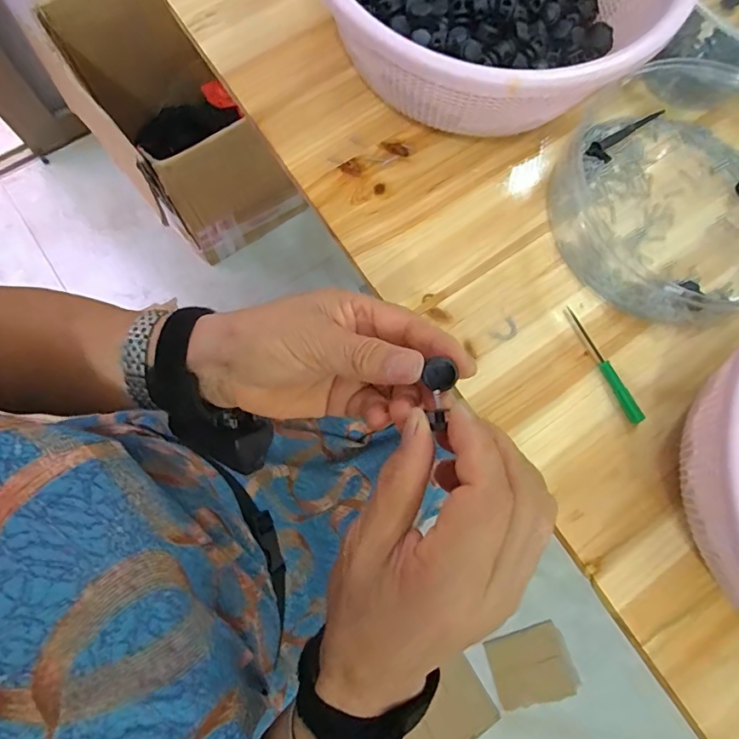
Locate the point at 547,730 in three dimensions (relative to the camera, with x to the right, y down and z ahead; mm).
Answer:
(429, 872, 1159)

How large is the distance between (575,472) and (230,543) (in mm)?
256

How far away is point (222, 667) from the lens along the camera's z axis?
0.245 m

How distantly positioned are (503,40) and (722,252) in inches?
9.47

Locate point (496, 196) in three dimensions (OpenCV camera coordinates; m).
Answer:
(0.105, -0.142, 0.394)

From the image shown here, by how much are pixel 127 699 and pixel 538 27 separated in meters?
0.495

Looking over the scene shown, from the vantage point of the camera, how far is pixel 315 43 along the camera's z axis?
417mm

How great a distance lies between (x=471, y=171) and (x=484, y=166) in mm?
12

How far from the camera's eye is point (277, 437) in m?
0.509

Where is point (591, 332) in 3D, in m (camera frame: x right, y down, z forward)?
(0.171, -0.029, 0.370)

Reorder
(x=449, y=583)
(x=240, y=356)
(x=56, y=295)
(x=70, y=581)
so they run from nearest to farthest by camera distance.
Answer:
1. (x=449, y=583)
2. (x=70, y=581)
3. (x=240, y=356)
4. (x=56, y=295)

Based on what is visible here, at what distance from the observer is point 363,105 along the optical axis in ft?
1.334

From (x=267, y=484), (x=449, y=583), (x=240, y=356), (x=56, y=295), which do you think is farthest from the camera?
(x=267, y=484)

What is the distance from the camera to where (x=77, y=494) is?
21.5 cm

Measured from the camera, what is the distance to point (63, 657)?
7.08 inches

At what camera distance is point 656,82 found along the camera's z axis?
42.9 cm

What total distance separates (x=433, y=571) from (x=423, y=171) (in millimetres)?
327

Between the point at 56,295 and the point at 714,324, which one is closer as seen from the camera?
the point at 56,295

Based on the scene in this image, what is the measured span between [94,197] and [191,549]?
1.238 meters

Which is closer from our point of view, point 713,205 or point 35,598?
point 35,598

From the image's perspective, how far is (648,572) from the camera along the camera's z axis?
33.3 cm

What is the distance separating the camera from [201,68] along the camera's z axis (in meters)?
1.150

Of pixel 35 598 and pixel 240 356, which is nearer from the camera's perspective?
pixel 35 598
